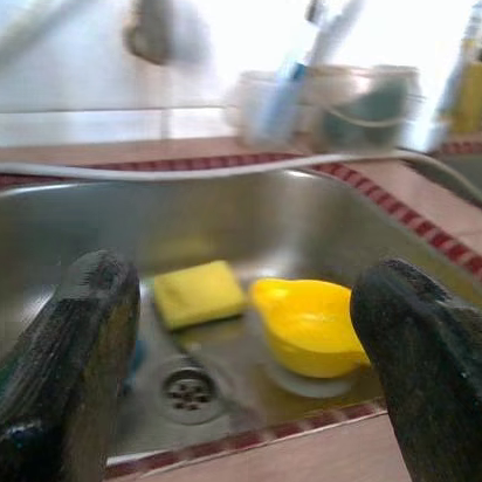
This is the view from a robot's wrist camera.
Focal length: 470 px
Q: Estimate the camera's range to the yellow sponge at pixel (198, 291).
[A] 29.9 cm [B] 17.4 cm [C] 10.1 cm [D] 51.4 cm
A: [D] 51.4 cm
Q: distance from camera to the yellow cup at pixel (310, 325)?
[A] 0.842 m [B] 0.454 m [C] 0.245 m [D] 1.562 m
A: [B] 0.454 m
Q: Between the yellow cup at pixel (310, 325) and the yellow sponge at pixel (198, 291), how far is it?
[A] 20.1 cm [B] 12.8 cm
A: [B] 12.8 cm
